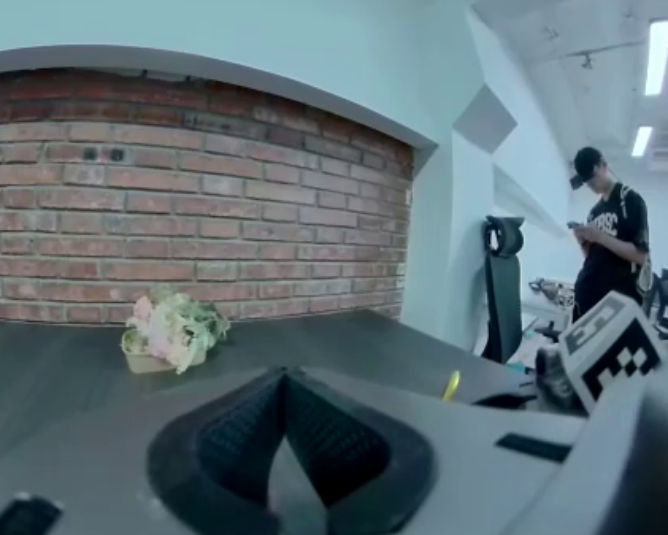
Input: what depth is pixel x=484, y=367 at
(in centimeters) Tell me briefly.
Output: The camera is 51.9 centimeters from pixel x=484, y=367.
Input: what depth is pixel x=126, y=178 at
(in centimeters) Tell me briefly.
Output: The camera is 41.9 centimeters from pixel x=126, y=178.
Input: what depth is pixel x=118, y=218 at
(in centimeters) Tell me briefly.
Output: The camera is 42.3 centimeters from pixel x=118, y=218.
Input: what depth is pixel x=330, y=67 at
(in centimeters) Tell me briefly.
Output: The camera is 55.5 centimeters from pixel x=330, y=67.
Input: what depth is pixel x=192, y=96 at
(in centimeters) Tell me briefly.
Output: The camera is 47.0 centimeters from pixel x=192, y=96.
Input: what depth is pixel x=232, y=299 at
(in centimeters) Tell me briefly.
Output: The camera is 62.7 centimeters from pixel x=232, y=299.
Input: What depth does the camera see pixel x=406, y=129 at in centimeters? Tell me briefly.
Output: That's 77.0 centimeters.
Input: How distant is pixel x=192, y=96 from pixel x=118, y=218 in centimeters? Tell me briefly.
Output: Close to 38.0 centimeters.
